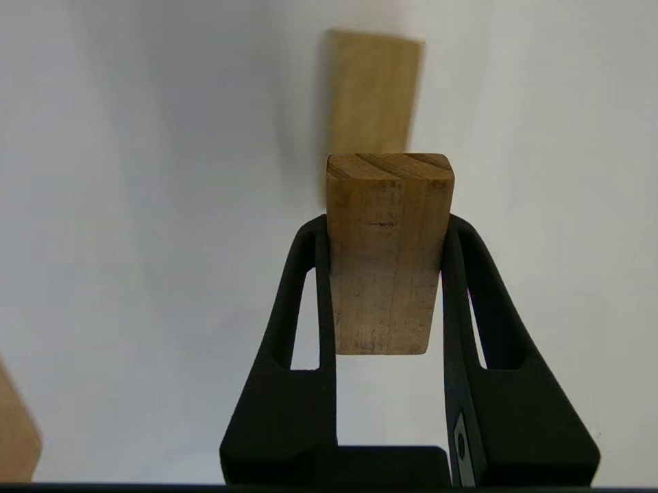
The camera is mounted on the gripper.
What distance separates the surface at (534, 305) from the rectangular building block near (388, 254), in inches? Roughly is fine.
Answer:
6 inches.
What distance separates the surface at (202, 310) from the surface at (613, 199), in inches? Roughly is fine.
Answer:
8 inches.
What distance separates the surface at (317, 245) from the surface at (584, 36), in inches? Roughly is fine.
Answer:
6 inches.
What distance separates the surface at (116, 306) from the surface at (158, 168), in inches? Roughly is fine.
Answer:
3 inches.
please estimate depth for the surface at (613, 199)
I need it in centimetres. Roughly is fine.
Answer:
20 centimetres.
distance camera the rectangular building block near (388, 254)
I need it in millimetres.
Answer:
119 millimetres.
